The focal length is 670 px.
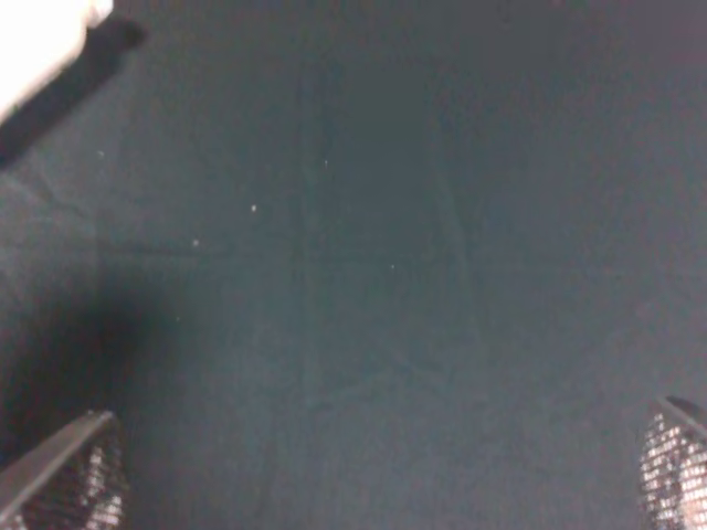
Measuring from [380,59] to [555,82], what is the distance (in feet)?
0.43

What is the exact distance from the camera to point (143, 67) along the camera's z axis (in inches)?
19.32

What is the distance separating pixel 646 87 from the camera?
50.2 cm

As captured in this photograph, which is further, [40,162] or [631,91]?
[631,91]

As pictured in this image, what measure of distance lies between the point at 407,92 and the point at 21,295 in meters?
0.29

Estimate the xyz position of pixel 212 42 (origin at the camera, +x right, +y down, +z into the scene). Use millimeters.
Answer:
(-107, -167, 507)

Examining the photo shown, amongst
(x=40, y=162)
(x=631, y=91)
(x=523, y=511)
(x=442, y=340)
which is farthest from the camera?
(x=631, y=91)

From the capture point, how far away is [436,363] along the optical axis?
38.5 cm

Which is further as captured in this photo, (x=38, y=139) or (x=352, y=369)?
(x=38, y=139)

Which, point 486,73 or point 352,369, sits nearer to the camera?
point 352,369

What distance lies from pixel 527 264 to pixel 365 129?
0.15 m

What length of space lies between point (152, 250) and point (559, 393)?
254 millimetres

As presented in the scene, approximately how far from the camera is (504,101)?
489 mm

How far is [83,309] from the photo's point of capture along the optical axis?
392 millimetres

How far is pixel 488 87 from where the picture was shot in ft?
1.63

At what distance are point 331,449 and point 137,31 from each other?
348 millimetres

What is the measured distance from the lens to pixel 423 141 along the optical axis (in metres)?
0.47

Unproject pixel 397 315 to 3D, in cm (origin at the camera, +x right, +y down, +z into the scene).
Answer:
(2.5, 2.9, 39.9)

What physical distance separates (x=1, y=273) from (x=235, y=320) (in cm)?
14.2

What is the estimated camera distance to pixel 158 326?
389mm

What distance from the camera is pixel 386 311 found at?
400mm

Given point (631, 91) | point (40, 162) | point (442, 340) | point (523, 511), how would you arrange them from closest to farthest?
point (523, 511) < point (442, 340) < point (40, 162) < point (631, 91)

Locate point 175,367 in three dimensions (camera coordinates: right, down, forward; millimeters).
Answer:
(-101, 56, 377)
